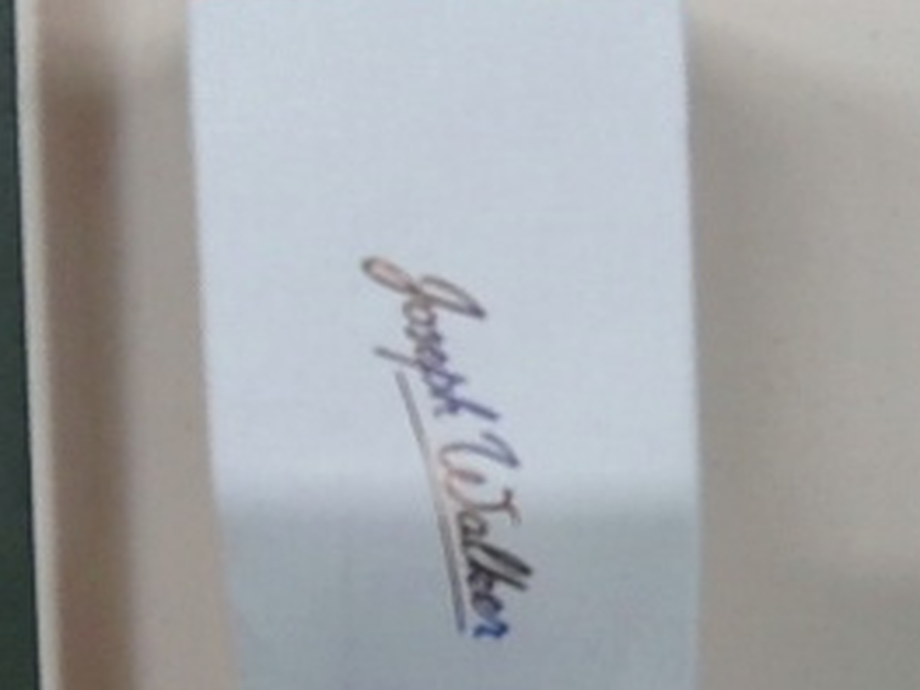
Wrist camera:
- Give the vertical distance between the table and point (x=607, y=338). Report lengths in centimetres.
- About 8.7 centimeters
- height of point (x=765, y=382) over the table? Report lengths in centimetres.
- About 0.0 centimeters
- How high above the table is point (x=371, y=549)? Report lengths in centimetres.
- About 8.8 centimeters
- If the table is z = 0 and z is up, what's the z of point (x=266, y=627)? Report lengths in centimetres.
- About 8.8 centimeters
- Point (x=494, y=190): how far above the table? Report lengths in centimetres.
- About 8.7 centimeters
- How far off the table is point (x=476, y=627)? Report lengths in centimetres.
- About 8.8 centimeters
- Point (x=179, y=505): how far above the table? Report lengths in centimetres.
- About 0.0 centimeters
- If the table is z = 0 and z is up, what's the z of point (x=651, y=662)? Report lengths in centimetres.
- About 8.7 centimeters
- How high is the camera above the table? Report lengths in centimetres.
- About 19.3 centimeters
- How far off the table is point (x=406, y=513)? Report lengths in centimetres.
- About 8.8 centimeters
